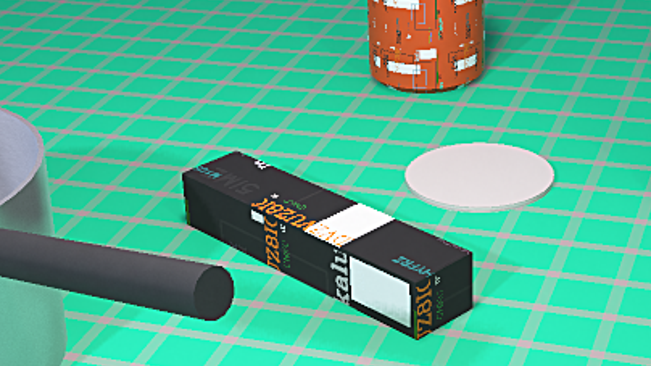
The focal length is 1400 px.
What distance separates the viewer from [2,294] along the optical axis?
0.681m

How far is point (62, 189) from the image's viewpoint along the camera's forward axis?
94.5cm

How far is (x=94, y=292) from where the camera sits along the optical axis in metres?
0.580

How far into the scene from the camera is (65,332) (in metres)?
0.764

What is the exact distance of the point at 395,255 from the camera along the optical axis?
763 millimetres

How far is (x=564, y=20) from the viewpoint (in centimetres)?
119.7

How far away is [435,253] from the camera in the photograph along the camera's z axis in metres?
0.763

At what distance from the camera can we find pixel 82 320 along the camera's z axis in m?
0.790

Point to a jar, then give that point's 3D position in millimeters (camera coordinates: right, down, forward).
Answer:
[426,2], at (74, -133, 1027)

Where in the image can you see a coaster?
(479, 178)

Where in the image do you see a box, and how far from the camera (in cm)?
(331, 242), 78.1 cm
